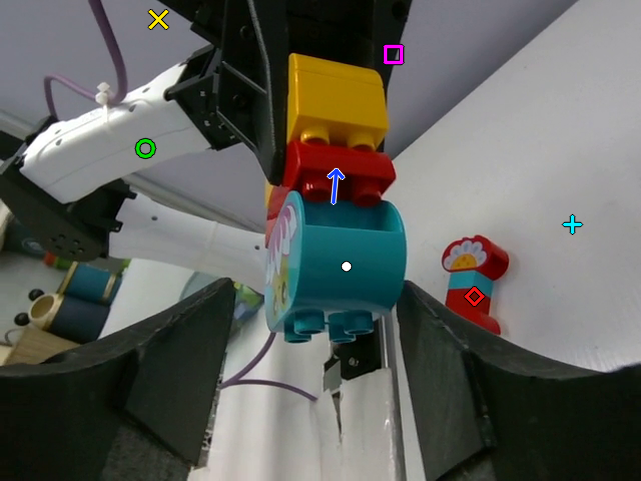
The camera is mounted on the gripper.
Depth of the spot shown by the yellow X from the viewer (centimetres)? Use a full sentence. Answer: The spot shown by the yellow X appears at a camera distance of 54.8 cm.
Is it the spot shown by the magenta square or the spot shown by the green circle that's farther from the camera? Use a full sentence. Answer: In this photo, of the spot shown by the magenta square and the spot shown by the green circle, the more distant one is the spot shown by the green circle.
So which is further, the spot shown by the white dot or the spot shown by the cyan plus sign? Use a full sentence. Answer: Looking at the spot shown by the white dot and the spot shown by the cyan plus sign, the one further back is the spot shown by the cyan plus sign.
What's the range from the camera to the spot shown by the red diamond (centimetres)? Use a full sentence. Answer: The camera is separated from the spot shown by the red diamond by 39.2 cm.
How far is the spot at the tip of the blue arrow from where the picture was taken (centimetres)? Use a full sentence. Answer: The camera depth at the spot at the tip of the blue arrow is 12.0 cm.
